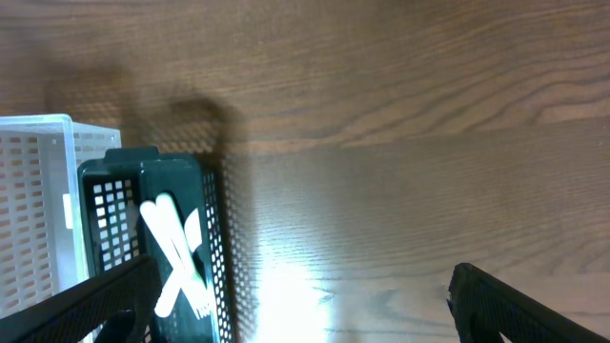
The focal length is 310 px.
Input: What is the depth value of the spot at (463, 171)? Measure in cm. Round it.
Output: approx. 36 cm
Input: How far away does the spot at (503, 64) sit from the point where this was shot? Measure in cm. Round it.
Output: approx. 35 cm
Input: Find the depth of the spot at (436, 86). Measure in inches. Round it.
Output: approx. 14 in
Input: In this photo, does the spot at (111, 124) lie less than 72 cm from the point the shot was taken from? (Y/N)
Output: Y
